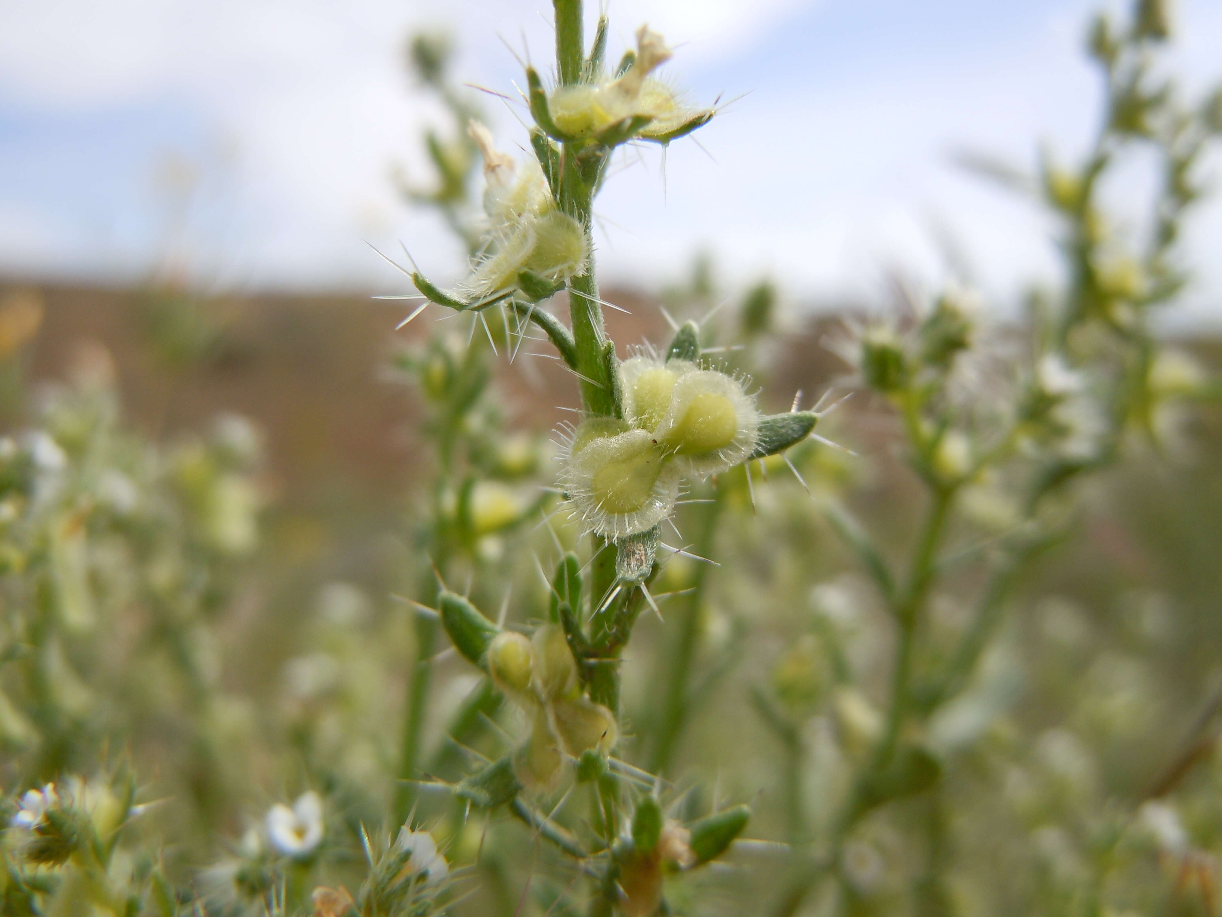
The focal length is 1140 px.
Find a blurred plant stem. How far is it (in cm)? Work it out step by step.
Position in the image: (686, 641)
Edge pixels: (656, 773), (718, 487)
Span in pixels = √((718 - 656)² + (773 - 487)²) = 293 px
Actual span ≈ 1.4 cm
Depth = focal length × actual span / span in pixels = 1140 × 1.4 / 293 = 5.4 cm
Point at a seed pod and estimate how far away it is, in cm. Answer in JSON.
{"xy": [619, 479], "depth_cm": 2.9}
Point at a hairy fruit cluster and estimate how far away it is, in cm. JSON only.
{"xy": [656, 444], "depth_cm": 2.9}
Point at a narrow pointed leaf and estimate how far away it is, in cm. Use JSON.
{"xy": [782, 432], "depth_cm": 2.9}
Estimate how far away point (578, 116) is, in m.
0.03
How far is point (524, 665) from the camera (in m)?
0.03
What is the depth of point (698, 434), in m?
0.03
